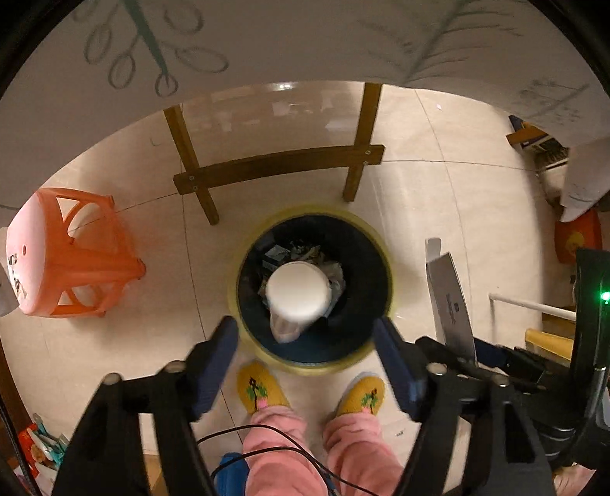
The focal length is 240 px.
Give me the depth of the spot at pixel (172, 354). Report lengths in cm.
around 50.8 cm
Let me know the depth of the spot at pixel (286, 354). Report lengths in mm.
around 343 mm
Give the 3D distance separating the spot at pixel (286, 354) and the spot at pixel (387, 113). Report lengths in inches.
around 27.9 in
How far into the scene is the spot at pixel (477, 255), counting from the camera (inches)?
around 24.7 in
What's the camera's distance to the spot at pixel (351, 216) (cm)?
around 32.4 cm
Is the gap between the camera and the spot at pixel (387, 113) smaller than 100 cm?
yes
